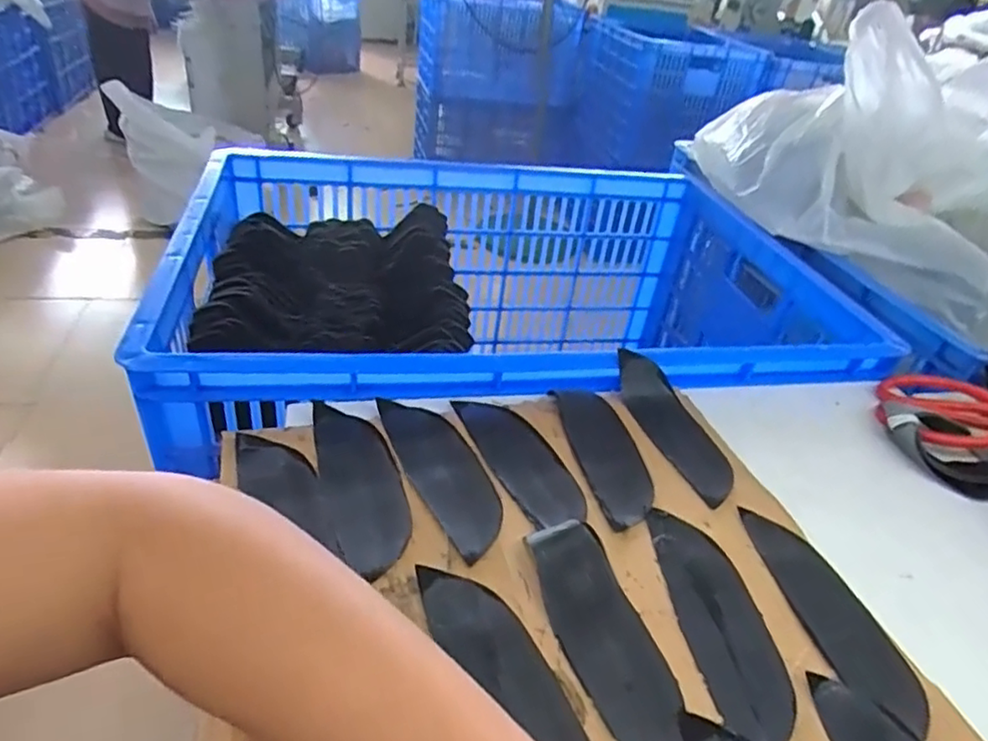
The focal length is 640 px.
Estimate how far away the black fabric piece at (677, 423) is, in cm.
47.7
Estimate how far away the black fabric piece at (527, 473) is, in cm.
44.5
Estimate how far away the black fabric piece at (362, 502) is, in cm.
41.0
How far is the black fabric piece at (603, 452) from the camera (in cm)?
46.9
